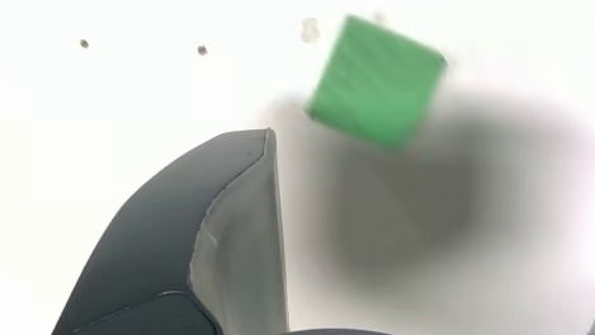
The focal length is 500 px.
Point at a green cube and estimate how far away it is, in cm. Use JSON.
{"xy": [376, 83], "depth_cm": 18.4}
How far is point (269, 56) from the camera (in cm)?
22.4
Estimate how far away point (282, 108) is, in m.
0.23
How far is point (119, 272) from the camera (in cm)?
8.0
